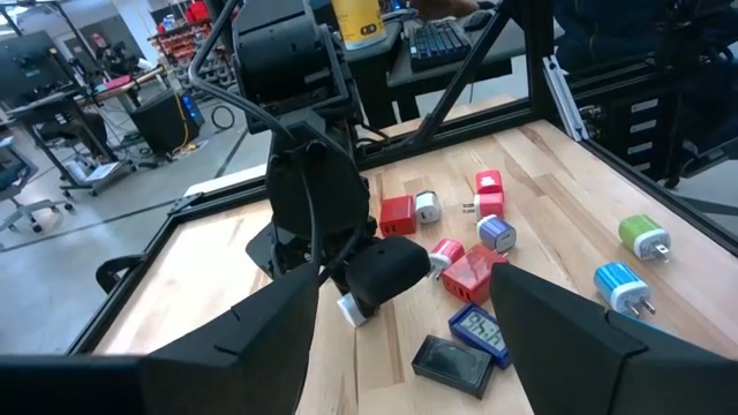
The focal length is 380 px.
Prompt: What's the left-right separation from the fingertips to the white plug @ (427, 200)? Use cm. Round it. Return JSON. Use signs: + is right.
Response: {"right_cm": 6}

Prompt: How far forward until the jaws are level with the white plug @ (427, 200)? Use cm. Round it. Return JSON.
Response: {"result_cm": 39}

